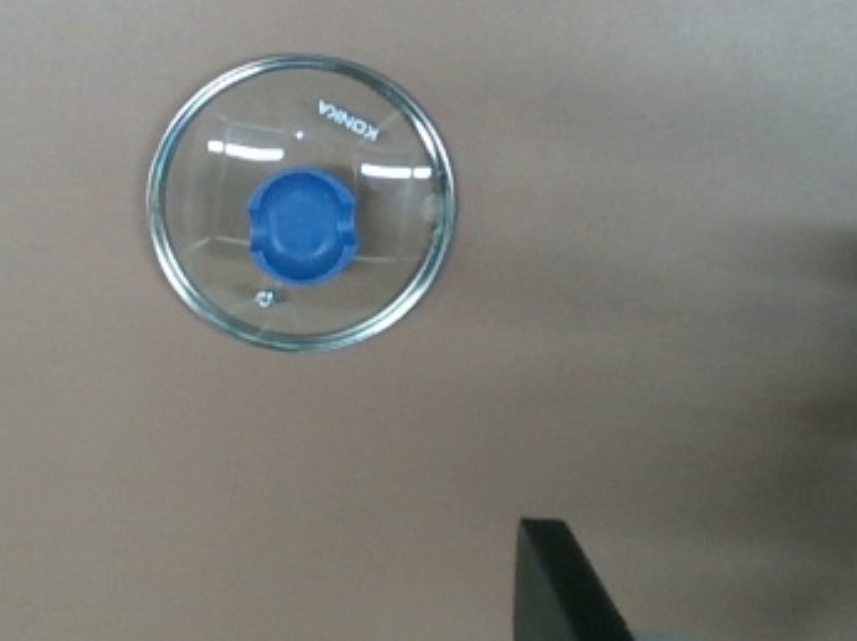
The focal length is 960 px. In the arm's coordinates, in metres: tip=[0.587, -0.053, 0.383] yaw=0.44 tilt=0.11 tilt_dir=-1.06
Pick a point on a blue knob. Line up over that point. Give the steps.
Blue knob: pixel (300, 211)
Spot straight below the gripper: (270, 205)
Gap right in the image ≈ 0.016 m
Gap up in the image ≈ -0.004 m
Image right, in the arm's axes = (cos(yaw), sin(yaw)) = (cos(0.44), sin(0.44)) = (0.905, 0.426)
Image up, in the arm's axes = (-sin(yaw), cos(yaw)) = (-0.426, 0.905)
Move = gap right × image right + gap up × image up = 0.016 × (0.905, 0.426) + (-0.004) × (-0.426, 0.905) = (0.016, 0.003) m
New position = tip + move = (0.587, -0.053) + (0.016, 0.003) = (0.603, -0.050) m
Length of the move = √(0.016² + 0.003²) = 0.016 m
Already lined up (within 0.02 m)? 0.016 < 0.02, so yes
